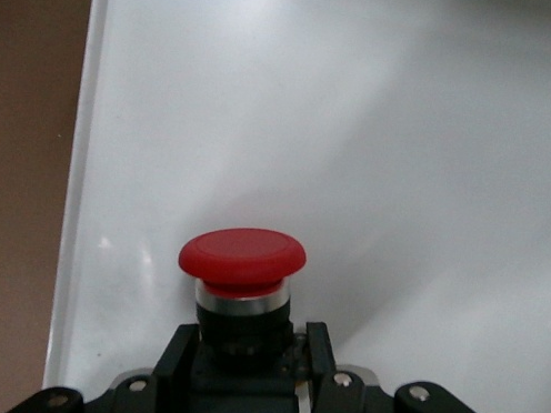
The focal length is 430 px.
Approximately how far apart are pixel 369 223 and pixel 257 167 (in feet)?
0.18

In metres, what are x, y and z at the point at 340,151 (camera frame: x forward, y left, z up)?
(0.187, -0.028, 0.024)

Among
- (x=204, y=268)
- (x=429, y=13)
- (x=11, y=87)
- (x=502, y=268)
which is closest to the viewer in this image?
(x=204, y=268)

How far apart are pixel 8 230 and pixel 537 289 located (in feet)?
0.88

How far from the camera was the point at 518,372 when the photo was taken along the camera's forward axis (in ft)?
0.68

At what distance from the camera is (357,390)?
4.50 inches

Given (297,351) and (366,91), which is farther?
(366,91)

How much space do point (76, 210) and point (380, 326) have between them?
149mm

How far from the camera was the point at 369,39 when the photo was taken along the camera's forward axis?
177 millimetres

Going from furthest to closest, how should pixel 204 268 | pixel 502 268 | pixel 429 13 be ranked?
pixel 502 268, pixel 429 13, pixel 204 268

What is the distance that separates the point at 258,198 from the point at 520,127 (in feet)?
0.39

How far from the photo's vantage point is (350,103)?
0.18 m

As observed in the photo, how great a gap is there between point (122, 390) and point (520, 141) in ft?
0.59

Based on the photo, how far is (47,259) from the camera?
0.23m

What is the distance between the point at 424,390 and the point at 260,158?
0.11 meters

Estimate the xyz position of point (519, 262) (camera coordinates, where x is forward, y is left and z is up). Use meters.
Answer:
(0.196, -0.112, -0.026)

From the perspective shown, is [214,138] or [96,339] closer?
[214,138]

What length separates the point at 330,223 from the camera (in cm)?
19.4

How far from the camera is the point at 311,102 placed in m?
0.18

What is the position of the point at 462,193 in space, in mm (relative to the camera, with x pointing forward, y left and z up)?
(189, -83, 6)

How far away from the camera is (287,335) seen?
0.440 ft

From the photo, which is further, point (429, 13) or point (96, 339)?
point (96, 339)

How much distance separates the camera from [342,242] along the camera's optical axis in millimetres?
195
